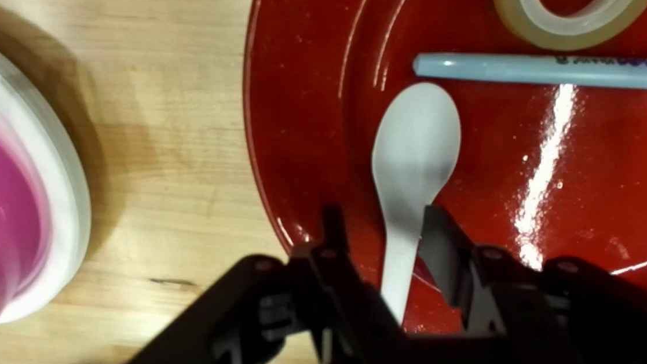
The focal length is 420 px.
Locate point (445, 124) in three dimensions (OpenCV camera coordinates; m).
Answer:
(0.046, -0.022, 0.165)

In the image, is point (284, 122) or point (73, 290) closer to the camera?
point (284, 122)

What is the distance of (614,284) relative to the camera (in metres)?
0.113

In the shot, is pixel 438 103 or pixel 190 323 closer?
pixel 190 323

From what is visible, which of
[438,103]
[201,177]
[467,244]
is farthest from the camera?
[201,177]

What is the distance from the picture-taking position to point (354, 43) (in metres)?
0.149

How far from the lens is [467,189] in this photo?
17.9cm

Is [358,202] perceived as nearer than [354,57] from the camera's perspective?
No

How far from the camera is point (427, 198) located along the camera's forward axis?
17.5 cm

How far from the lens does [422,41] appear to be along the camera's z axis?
0.155 metres

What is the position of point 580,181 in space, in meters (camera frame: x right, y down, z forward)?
(0.103, 0.000, 0.174)

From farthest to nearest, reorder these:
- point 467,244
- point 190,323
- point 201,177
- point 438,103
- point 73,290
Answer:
point 73,290 → point 201,177 → point 438,103 → point 467,244 → point 190,323

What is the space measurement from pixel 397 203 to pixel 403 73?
51 millimetres

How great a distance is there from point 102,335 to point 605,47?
10.90 inches

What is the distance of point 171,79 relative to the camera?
0.174m

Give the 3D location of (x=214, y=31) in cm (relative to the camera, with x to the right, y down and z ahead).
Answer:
(-4.3, -5.8, 16.5)

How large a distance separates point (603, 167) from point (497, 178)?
0.129 ft

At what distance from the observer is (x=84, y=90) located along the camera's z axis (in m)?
0.179

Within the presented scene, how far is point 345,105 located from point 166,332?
0.101 m

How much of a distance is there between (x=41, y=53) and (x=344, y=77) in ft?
0.418

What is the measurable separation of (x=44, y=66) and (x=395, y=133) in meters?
0.149

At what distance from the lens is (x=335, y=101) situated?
15.6 cm

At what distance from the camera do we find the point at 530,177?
175 millimetres
